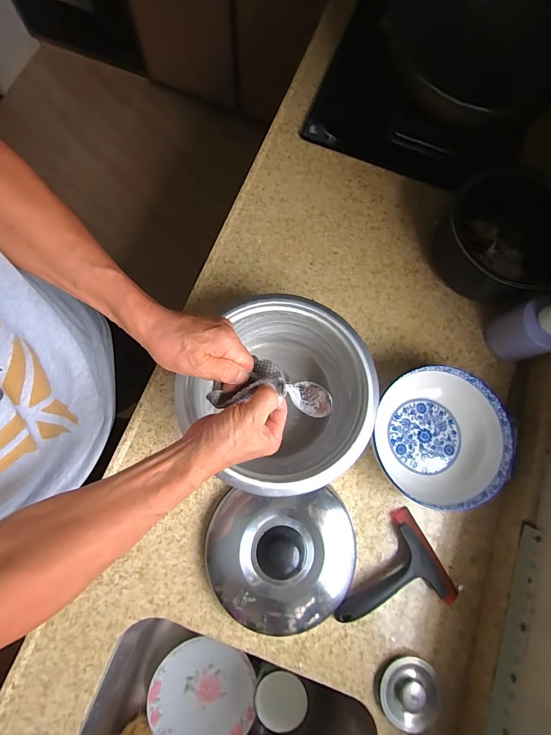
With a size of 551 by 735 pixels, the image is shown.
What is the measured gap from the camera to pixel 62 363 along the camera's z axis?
1.232 feet

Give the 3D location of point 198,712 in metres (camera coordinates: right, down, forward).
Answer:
(-0.141, 0.629, 0.624)

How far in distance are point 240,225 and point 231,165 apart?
1.042 meters

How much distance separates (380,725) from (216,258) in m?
0.733

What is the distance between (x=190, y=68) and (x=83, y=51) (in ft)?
1.969

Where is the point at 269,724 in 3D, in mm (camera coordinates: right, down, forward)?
(-9, 586, 562)

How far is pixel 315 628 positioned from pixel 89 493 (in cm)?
38.1

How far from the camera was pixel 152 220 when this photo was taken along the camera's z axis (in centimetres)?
144.5

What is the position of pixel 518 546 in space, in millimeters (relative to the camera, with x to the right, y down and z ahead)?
(343, 252, 482)

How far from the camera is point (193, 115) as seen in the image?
152.2cm

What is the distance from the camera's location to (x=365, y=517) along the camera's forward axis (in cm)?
52.1

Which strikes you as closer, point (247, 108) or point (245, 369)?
point (245, 369)

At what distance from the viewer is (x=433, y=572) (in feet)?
1.622

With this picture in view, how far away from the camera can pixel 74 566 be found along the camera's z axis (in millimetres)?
274

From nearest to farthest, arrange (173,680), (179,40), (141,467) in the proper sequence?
(141,467)
(173,680)
(179,40)

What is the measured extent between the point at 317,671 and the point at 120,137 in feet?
6.525

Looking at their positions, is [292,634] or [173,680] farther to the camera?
[173,680]

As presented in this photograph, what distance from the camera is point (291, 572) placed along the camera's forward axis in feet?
1.528

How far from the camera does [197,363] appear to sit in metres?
0.335

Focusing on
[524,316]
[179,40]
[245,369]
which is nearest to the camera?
[245,369]

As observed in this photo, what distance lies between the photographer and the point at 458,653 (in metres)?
0.483

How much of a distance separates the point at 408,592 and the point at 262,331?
1.458ft

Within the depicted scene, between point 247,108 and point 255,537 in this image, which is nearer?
point 255,537
